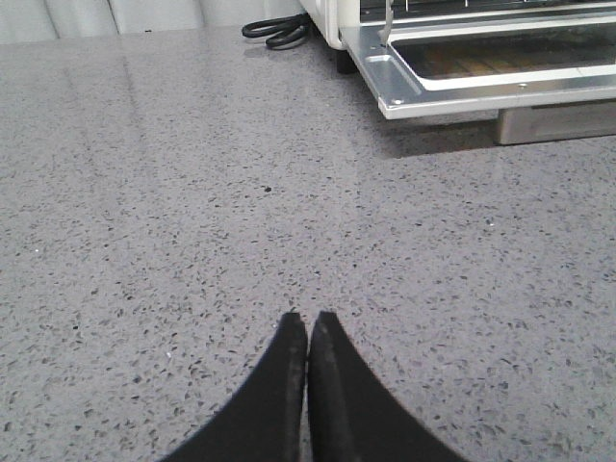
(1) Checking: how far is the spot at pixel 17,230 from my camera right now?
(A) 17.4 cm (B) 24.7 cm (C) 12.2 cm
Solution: (B) 24.7 cm
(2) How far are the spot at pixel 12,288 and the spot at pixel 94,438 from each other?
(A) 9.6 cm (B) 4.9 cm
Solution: (A) 9.6 cm
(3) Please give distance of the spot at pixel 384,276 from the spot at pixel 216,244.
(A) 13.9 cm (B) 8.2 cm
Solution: (B) 8.2 cm
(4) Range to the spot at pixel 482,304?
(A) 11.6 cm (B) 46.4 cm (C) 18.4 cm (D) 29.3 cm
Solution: (C) 18.4 cm
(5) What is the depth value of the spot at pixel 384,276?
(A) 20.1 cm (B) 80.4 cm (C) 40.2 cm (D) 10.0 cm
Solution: (A) 20.1 cm
